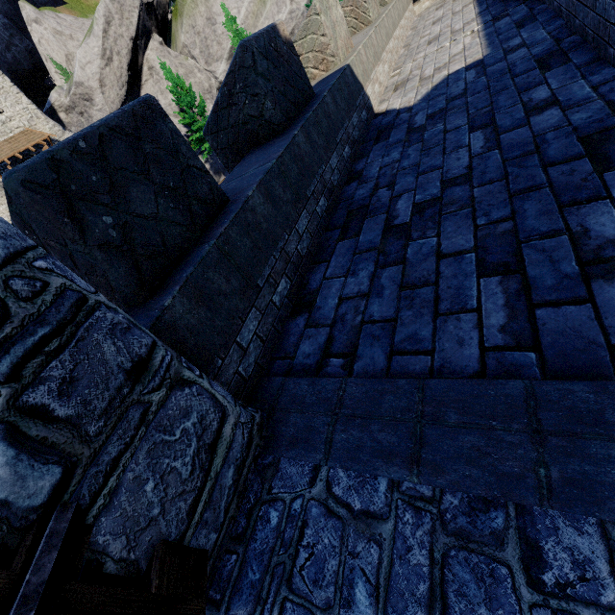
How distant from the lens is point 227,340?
2.38 meters

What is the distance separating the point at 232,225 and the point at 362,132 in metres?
4.21

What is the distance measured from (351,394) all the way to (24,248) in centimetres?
183

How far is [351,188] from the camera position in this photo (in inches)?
172

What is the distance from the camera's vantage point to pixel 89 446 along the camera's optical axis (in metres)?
1.28

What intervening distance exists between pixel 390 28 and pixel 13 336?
11087 mm

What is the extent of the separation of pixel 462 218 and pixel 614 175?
1.01m

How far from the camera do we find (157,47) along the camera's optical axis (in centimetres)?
3700

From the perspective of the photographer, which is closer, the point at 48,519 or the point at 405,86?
the point at 48,519

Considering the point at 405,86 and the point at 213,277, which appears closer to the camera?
the point at 213,277

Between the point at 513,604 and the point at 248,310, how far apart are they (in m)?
2.21

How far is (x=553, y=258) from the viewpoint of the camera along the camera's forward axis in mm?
2025

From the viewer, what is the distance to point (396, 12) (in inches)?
365

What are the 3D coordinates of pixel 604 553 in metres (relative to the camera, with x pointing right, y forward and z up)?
(1.07, 1.10, -0.88)

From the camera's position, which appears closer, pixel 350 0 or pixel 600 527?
pixel 600 527

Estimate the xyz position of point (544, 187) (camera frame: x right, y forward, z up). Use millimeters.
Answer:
(1921, 2494, 970)

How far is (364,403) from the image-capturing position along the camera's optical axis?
1.96 metres

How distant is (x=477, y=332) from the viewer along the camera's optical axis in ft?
6.44

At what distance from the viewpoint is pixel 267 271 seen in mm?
2873

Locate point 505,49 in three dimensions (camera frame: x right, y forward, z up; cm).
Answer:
(327, 507, 425)

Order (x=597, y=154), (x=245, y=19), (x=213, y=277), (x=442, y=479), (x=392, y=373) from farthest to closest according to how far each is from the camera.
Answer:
(x=245, y=19) → (x=597, y=154) → (x=213, y=277) → (x=392, y=373) → (x=442, y=479)

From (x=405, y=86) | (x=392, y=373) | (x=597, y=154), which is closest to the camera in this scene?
(x=392, y=373)

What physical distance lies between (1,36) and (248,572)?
7899 centimetres
